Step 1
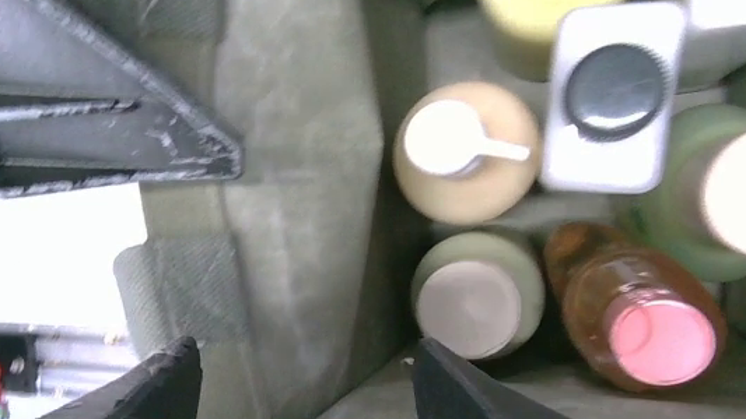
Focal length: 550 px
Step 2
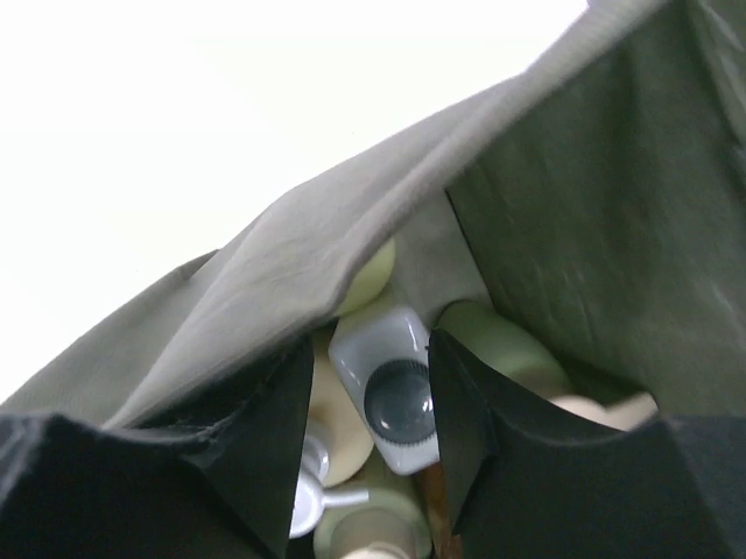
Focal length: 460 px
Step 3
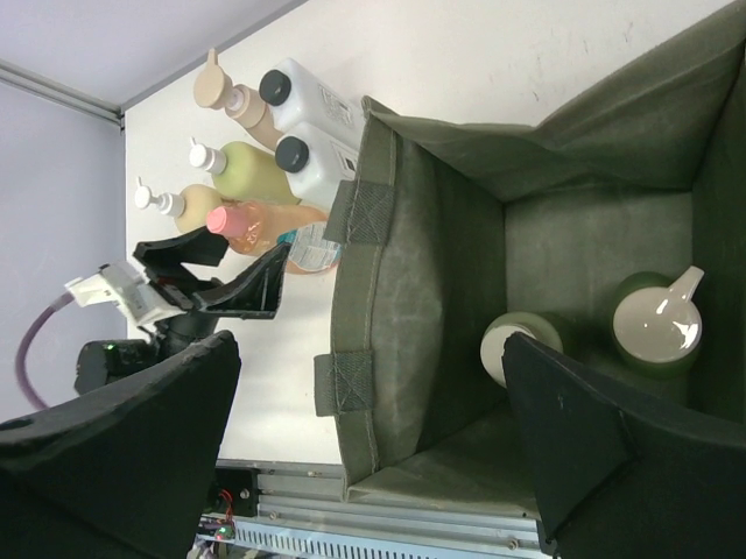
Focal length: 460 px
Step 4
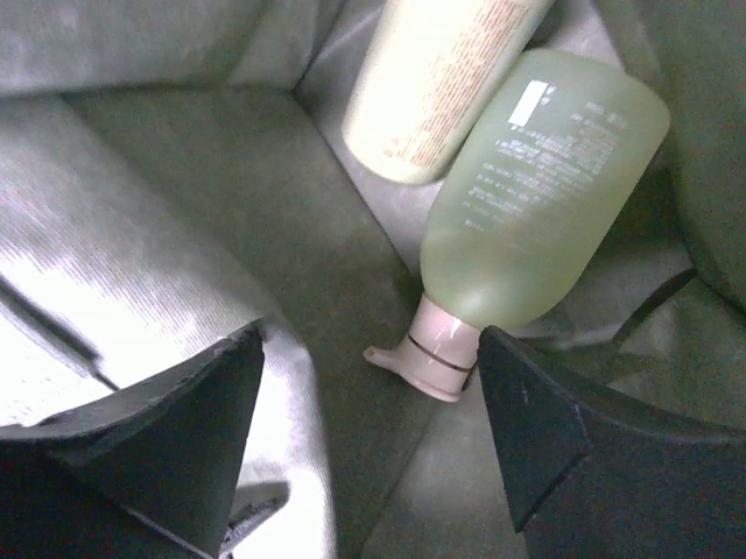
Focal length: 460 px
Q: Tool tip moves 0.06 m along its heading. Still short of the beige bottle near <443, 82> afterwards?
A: Yes.
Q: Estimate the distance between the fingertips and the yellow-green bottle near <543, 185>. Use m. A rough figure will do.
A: About 0.13 m.
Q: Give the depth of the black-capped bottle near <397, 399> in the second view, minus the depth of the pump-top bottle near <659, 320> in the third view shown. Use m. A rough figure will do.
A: -0.09 m.
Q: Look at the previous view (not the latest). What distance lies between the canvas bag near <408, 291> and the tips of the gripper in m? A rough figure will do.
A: About 0.17 m.
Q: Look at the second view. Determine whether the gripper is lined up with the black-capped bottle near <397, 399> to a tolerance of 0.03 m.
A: No.
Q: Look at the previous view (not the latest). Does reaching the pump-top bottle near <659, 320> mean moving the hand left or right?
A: Right.
